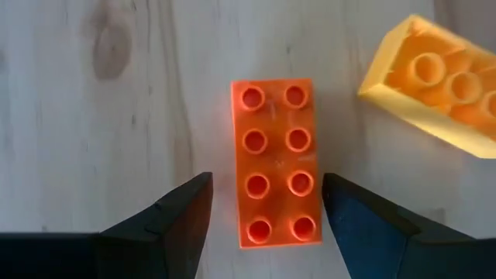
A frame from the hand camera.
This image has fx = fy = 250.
Distance from the claw tips to the orange-yellow block at x=273, y=103 is estimated at 4 centimetres.
